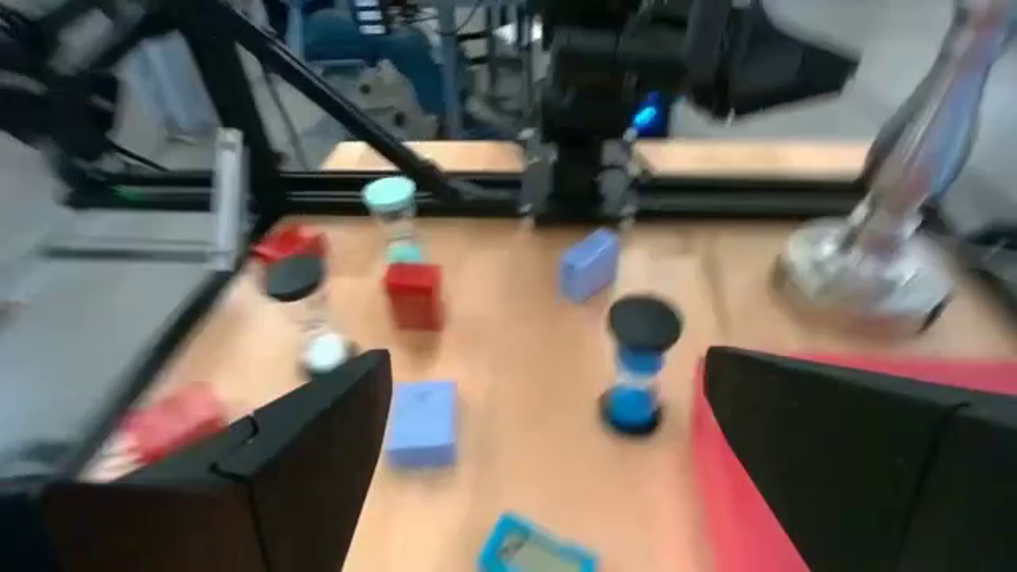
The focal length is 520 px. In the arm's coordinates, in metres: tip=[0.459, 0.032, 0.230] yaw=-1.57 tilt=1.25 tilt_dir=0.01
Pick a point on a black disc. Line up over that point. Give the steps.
Black disc: at (644, 320)
Going straight down, the gripper lands: below the image
Error right in the image ≈ 0.069 m
Error up in the image ≈ 0.162 m
Image right, in the arm's axes = (cos(yaw), sin(yaw)) = (cos(-1.57), sin(-1.57)) = (0.001, -1.000)
Image up, in the arm's axes = (-sin(yaw), cos(yaw)) = (1.000, 0.001)
Move = error right · image right + error up · image up = 0.069 · (0.001, -1.000) + 0.162 · (1.000, 0.001) = (0.162, -0.069) m
New position = tip + move = (0.459, 0.032) + (0.162, -0.069) = (0.621, -0.037) m
Distance to move = √(0.162² + (-0.069)²) = 0.176 m
Already lined up (within 0.02 m)? 0.176 ≥ 0.02, so no
